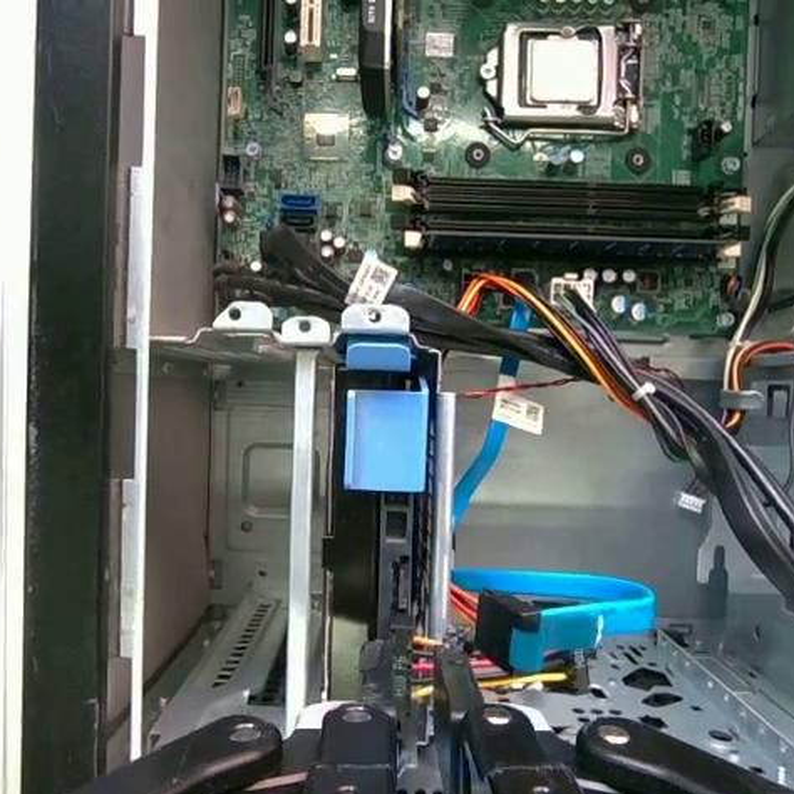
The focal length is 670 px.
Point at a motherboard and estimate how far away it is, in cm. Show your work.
Pixel: (548, 143)
Endpoints: (221, 168), (742, 168)
Span in pixels = 742 − 221 = 521 px
Real span ≈ 24.0 cm
Distance from the camera = focal length × real span ÷ span in pixels = 670 × 24.0 ÷ 521 = 30.9 cm
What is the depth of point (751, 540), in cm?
20.9
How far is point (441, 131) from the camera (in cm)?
30.7
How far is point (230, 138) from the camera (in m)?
0.308
